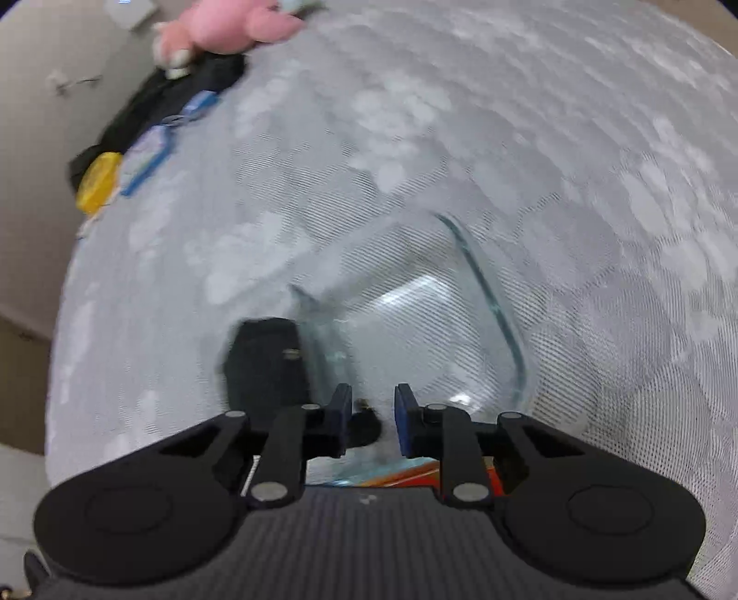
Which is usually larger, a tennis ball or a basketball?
A basketball is larger than a tennis ball.
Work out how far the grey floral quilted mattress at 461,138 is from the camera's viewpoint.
269mm
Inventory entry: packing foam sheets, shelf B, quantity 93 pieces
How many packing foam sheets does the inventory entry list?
The entry lists 93 pieces of packing foam sheets.
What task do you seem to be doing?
Moving items into or out of a container
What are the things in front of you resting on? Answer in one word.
Mattress
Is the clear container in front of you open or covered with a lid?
The clear container is open, with no lid on it.
